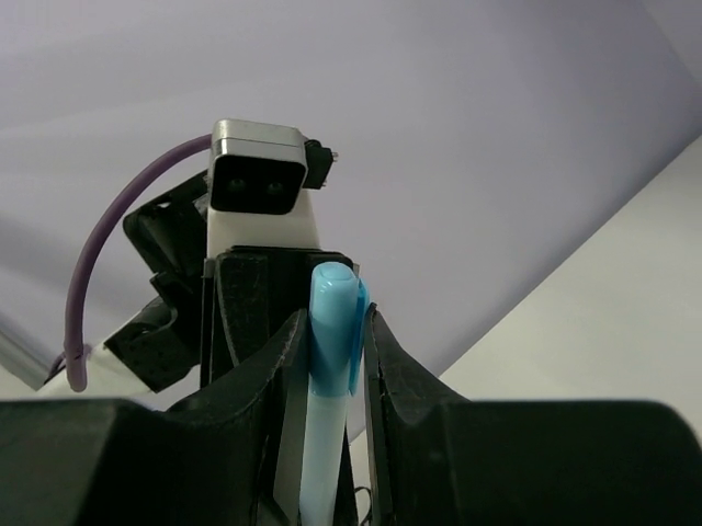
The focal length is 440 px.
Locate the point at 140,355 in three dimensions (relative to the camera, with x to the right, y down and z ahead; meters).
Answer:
(-0.160, 0.067, 0.325)

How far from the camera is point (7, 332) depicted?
0.571m

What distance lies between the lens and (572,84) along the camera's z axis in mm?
651

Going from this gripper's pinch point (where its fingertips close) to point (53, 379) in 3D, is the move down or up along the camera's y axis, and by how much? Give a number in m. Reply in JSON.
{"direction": "down", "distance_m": 0.085}

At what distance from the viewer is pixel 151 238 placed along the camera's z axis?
28.1 cm

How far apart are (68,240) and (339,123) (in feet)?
1.388

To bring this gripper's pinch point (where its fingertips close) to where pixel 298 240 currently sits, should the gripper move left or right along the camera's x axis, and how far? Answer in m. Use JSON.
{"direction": "left", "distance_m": 0.022}

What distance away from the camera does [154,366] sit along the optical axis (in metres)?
0.329

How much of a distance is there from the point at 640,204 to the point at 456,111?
11.36 inches

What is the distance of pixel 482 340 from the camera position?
2.113ft

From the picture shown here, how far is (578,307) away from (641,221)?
15.0 cm

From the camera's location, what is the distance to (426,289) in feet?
2.312

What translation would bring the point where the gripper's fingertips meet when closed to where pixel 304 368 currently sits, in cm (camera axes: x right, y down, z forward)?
(-0.5, 0.3, -5.5)

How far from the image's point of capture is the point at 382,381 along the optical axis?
87mm

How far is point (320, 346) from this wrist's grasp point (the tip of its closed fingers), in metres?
0.041

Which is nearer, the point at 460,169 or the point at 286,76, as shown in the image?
the point at 286,76

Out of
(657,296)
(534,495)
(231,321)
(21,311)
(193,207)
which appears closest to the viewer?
(534,495)

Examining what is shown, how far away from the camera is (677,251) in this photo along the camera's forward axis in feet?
1.581

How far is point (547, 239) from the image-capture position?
69.9cm

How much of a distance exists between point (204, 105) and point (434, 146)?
33.6cm

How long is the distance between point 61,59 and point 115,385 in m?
0.454

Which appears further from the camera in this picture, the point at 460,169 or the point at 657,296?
the point at 460,169

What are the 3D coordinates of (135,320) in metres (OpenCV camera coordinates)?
(-0.162, 0.040, 0.320)

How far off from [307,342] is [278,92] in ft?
1.854

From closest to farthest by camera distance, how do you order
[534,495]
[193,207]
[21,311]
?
[534,495], [193,207], [21,311]

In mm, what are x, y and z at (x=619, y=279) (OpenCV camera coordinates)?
(322, 17, 520)

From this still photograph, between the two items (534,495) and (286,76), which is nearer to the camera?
(534,495)
